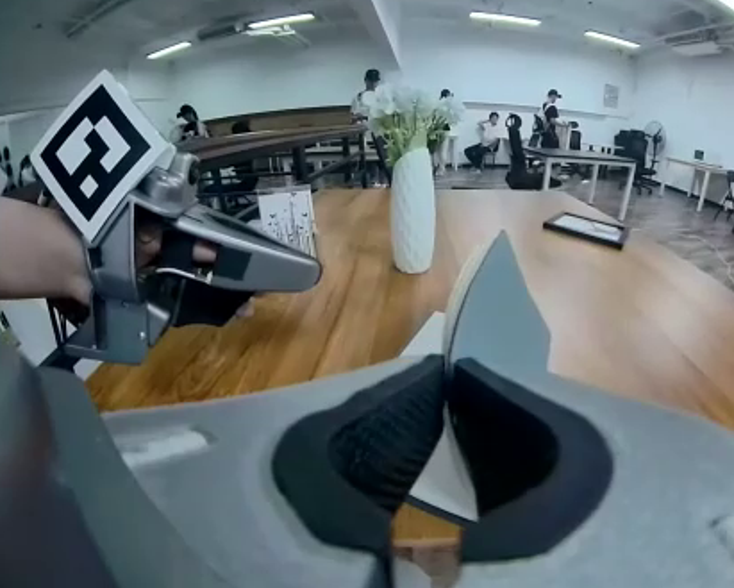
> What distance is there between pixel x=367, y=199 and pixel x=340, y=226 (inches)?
Roughly 10.0 inches.
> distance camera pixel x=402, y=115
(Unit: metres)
Roughly 0.321 metres.
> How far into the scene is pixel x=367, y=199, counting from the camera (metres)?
Roughly 0.878 metres.
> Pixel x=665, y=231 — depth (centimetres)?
Roughly 183.2 centimetres.
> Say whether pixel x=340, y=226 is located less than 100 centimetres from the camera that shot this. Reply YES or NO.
YES.
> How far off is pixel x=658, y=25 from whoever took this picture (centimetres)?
Roughly 132.7 centimetres.
